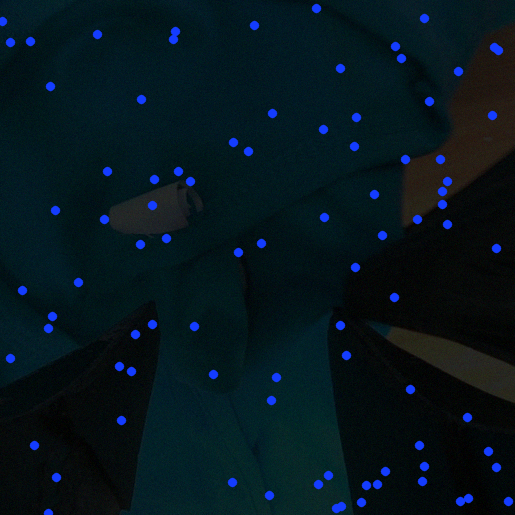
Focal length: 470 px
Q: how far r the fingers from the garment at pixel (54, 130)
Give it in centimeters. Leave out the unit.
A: 8.5
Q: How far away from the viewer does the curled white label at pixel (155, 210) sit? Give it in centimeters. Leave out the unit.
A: 13.4
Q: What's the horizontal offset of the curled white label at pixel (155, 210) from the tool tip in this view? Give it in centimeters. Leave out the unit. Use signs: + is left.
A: 2.5
